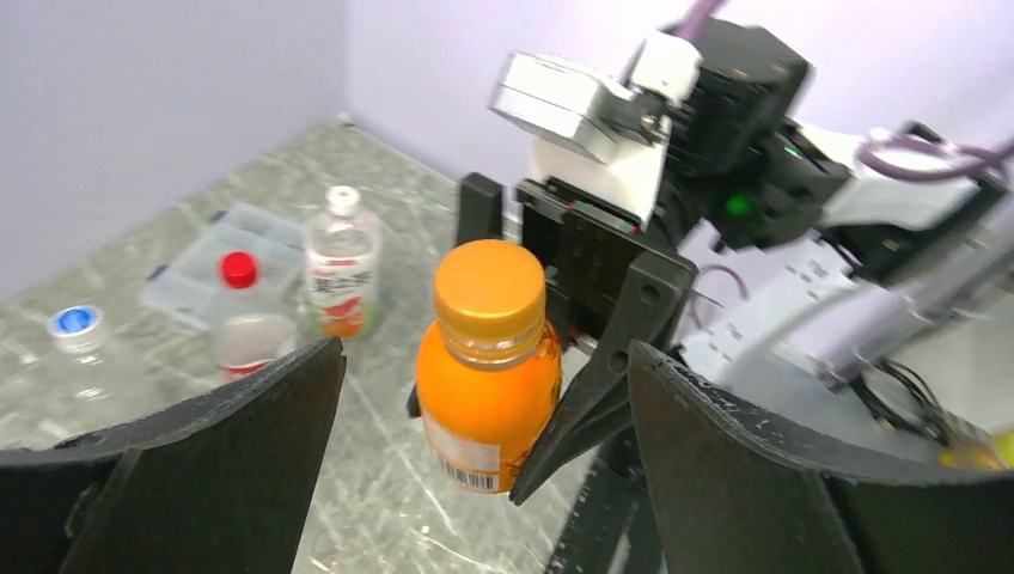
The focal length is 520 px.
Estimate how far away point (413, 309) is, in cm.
74.6
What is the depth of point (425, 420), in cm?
21.9
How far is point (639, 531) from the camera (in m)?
0.613
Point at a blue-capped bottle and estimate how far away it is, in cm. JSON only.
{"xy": [83, 352], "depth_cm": 40.8}
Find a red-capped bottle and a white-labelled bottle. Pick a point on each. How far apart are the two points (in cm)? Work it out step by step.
Red-capped bottle: pixel (244, 327), depth: about 50.3 cm
White-labelled bottle: pixel (343, 267), depth: about 56.6 cm
Gap across the image: about 9.9 cm
Depth gap = 56.6 - 50.3 = 6.3 cm
Straight-line distance = sqrt(gap across the image^2 + depth gap^2) = sqrt(9.9^2 + 6.3^2) = 11.7 cm
